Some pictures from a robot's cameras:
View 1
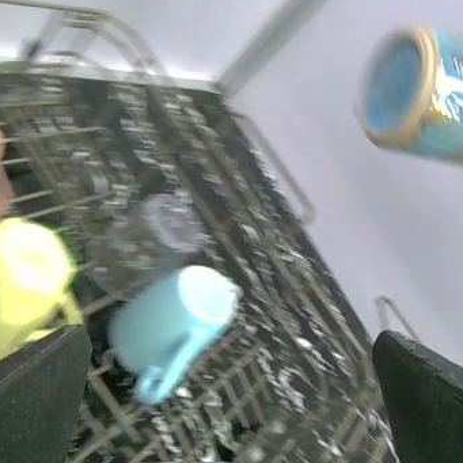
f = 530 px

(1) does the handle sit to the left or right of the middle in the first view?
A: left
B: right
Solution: A: left
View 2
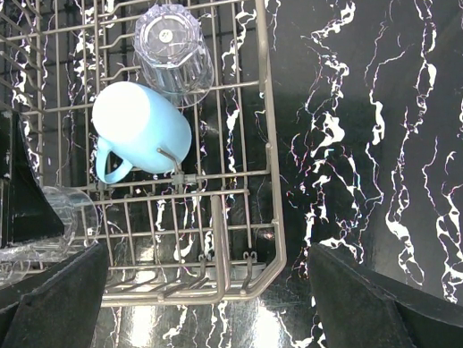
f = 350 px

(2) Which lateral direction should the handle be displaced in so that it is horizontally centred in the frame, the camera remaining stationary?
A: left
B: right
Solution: B: right
